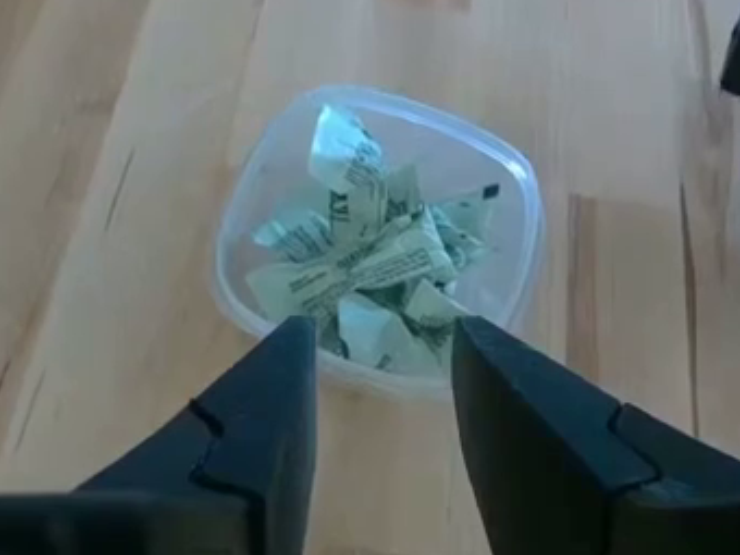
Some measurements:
Input: distance camera the point at (x=68, y=329)
Answer in centimeters.
Output: Approx. 23.5 centimetres
Input: Depth check: is the point at (x=395, y=88) in front of the point at (x=442, y=447) from the camera's point of view? Reply YES or NO.
Output: NO
Input: Of the point at (x=508, y=549) and the point at (x=662, y=201), which is a longer way from the camera?
Output: The point at (x=662, y=201)
Input: Looking at this photo, what's the depth of the point at (x=723, y=371), in centimeters?
Output: Approx. 25.5 centimetres
Input: Length of the straight line joining the point at (x=107, y=120) and the point at (x=442, y=447), in centimeters?
Output: Approx. 17.1 centimetres
Input: The point at (x=395, y=88) from the point at (x=508, y=549), distance, in centimeters?
Output: Approx. 22.5 centimetres
